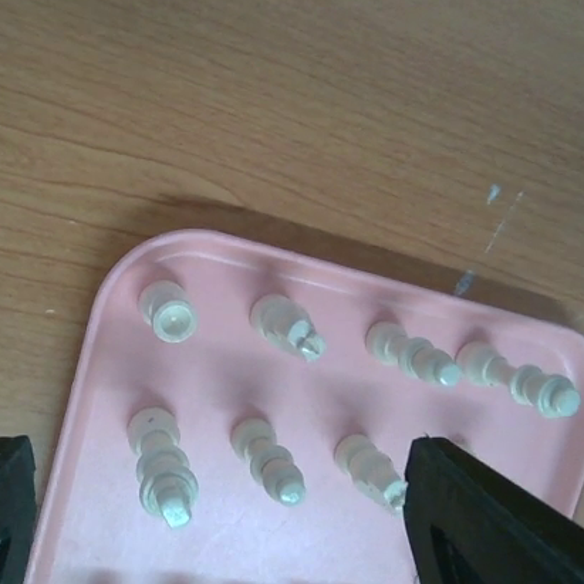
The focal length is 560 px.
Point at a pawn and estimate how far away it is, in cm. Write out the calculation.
Location: (417, 357)
Opposite edges: (405, 372), (422, 338)
Size in the image = sqrt((422 - 405)**2 + (372 - 338)**2) = 38 px
Physical size ~ 1.3 cm
Distance = focal length * physical size / size in the image = 560 * 1.3 / 38 = 19.2 cm
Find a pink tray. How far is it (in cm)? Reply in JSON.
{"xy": [334, 552], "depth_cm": 22.7}
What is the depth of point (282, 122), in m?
0.199
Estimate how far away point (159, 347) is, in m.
0.197
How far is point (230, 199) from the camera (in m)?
0.199
